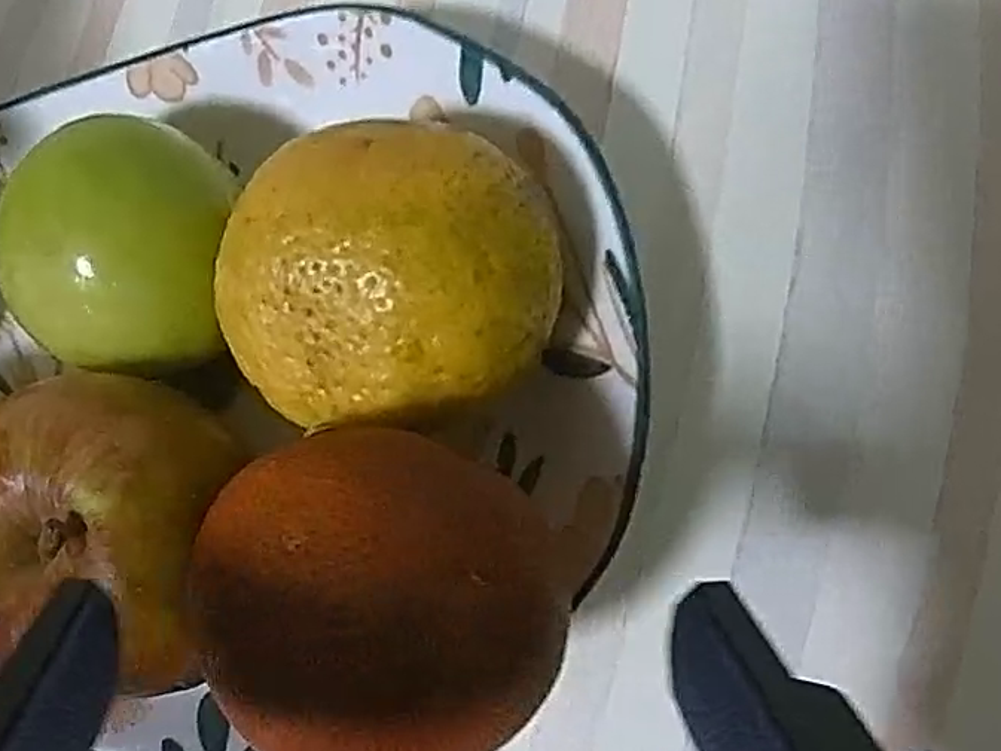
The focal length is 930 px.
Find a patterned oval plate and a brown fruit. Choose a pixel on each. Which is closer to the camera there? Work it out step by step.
Patterned oval plate: pixel (565, 433), depth ≈ 16.3 cm
Brown fruit: pixel (377, 594), depth ≈ 11.6 cm
Compare the depths: 11.6 < 16.3
Closer to the camera: brown fruit
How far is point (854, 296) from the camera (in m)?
0.167
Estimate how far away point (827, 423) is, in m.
0.165
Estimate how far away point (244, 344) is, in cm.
15.1
